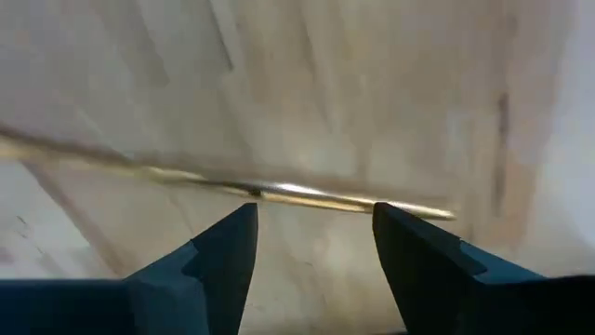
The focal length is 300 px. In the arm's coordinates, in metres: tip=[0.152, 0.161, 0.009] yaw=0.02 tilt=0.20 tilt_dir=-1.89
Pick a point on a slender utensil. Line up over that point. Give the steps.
Slender utensil: pixel (278, 190)
Going straight down, the gripper lands at: (325, 200)
Error right in the image ≈ -0.019 m
Error up in the image ≈ 0.004 m
Image right, in the arm's axes = (cos(yaw), sin(yaw)) = (cos(0.02), sin(0.02)) = (1.000, 0.020)
Image up, in the arm's axes = (-sin(yaw), cos(yaw)) = (-0.020, 1.000)
Move = error right × image right + error up × image up = -0.019 × (1.000, 0.020) + 0.004 × (-0.020, 1.000) = (-0.019, 0.004) m
Goal = tip + move = (0.152, 0.161) + (-0.019, 0.004) = (0.133, 0.165) m
Distance to move = √((-0.019)² + 0.004²) = 0.019 m
Lined up already (within 0.02 m)? 0.019 < 0.02, so yes
